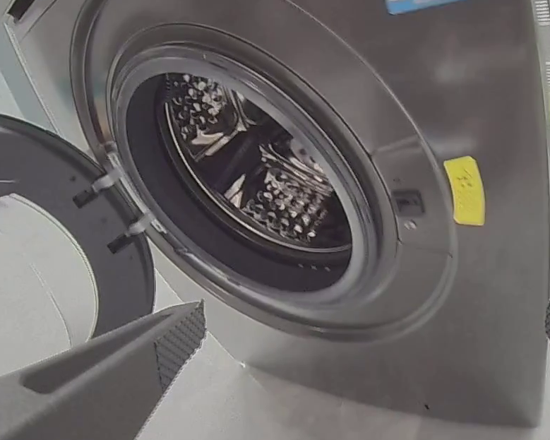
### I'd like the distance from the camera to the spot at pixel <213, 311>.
633 mm

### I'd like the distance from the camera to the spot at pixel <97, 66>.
357 mm

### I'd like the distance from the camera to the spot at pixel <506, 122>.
165 mm

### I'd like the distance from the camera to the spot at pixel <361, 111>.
219 mm

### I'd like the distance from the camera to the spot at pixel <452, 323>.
321 mm

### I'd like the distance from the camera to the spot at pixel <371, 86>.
198 mm

